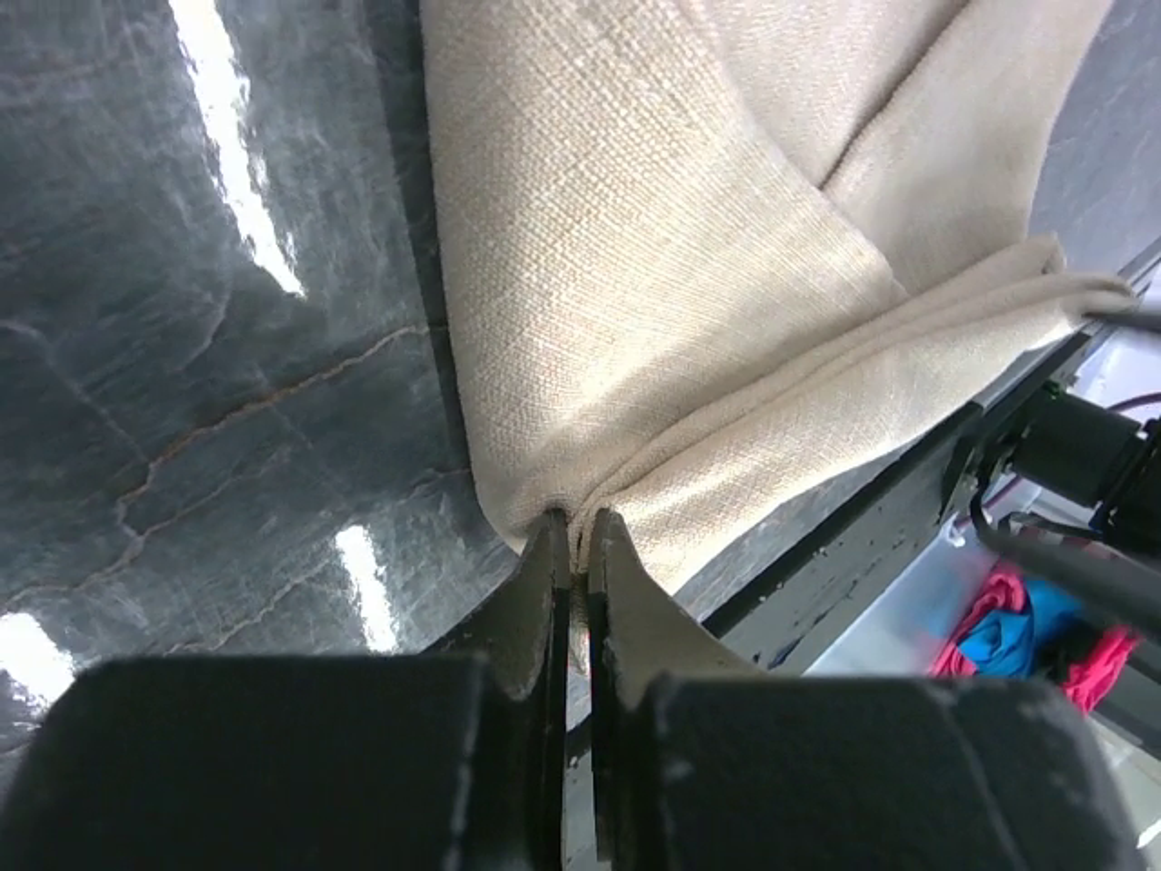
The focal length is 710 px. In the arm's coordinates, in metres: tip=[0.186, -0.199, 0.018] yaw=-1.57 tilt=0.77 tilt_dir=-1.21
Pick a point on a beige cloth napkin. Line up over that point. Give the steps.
Beige cloth napkin: pixel (739, 258)
Where the gripper would land: (539, 493)
Gap right in the image ≈ 0.053 m
Gap up in the image ≈ 0.042 m
Image right, in the arm's axes = (cos(yaw), sin(yaw)) = (cos(-1.57), sin(-1.57)) = (0.001, -1.000)
Image up, in the arm's axes = (-sin(yaw), cos(yaw)) = (1.000, 0.001)
Move = gap right × image right + gap up × image up = 0.053 × (0.001, -1.000) + 0.042 × (1.000, 0.001) = (0.042, -0.053) m
Goal = tip + move = (0.186, -0.199) + (0.042, -0.053) = (0.228, -0.252) m
Distance to move = √(0.042² + (-0.053)²) = 0.068 m
Lined up already (within 0.02 m)? 0.068 ≥ 0.02, so no
